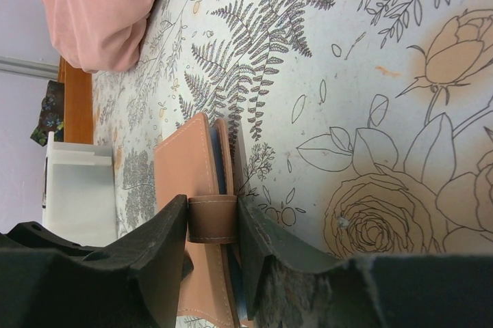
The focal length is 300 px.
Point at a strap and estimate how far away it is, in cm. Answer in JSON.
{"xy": [211, 208], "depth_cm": 13.6}
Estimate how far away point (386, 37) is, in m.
0.094
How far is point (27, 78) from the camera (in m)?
0.772
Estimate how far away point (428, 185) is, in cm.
8.3
